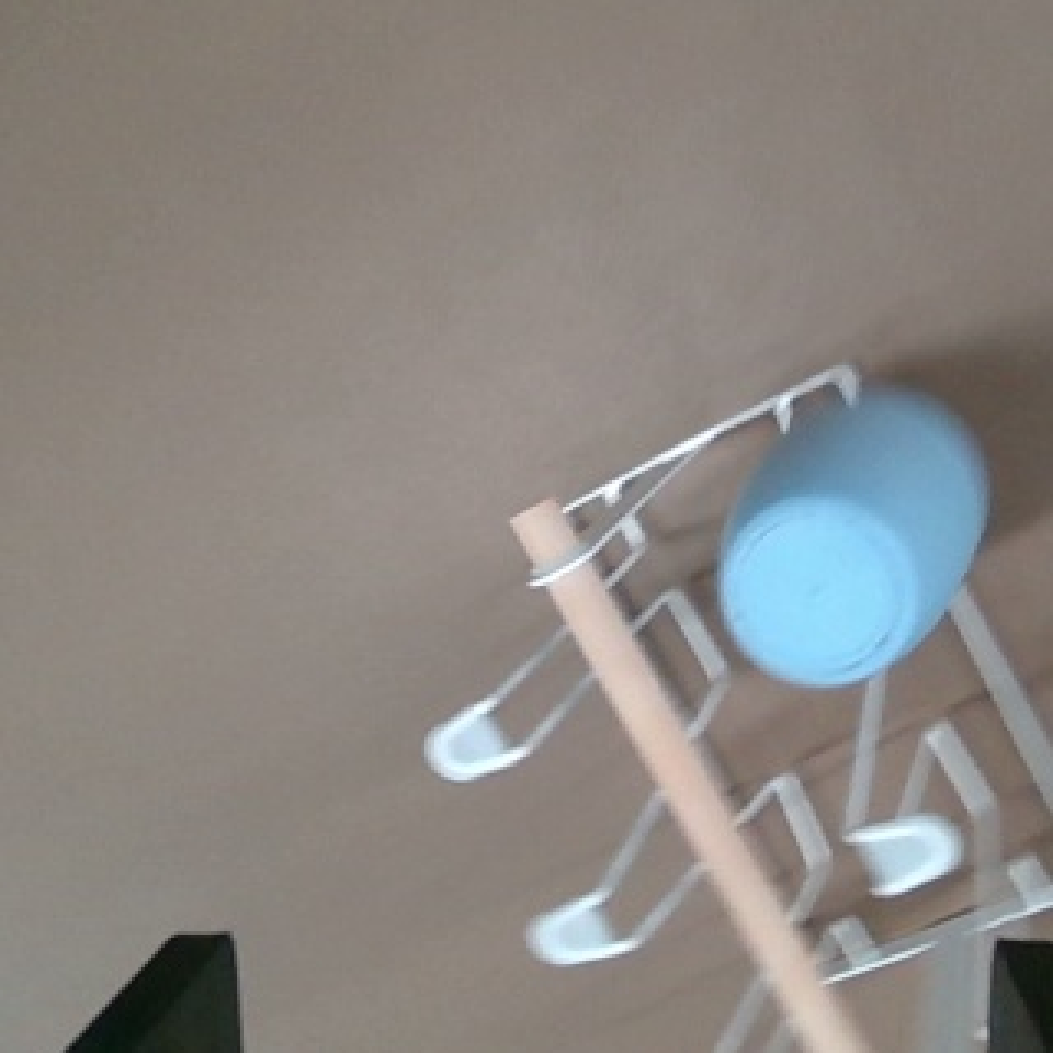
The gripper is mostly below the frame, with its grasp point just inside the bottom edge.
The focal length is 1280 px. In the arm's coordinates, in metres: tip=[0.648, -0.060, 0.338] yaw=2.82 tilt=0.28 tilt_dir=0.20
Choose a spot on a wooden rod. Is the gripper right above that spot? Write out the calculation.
Wooden rod: at (719, 867)
Going straight down, the gripper lands at: (824, 614)
Offset right in the image ≈ -0.028 m
Offset up in the image ≈ -0.071 m
Image right, in the arm's axes = (cos(yaw), sin(yaw)) = (cos(2.82), sin(2.82)) = (-0.949, 0.316)
Image up, in the arm's axes = (-sin(yaw), cos(yaw)) = (-0.316, -0.949)
Move = offset right × image right + offset up × image up = -0.028 × (-0.949, 0.316) + (-0.071) × (-0.316, -0.949) = (0.049, 0.059) m
Goal = tip + move = (0.648, -0.060) + (0.049, 0.059) = (0.697, -0.001) m
Length of the move = √(0.049² + 0.059²) = 0.077 m
Lined up (within 0.02 m)? 0.077 ≥ 0.02, so no
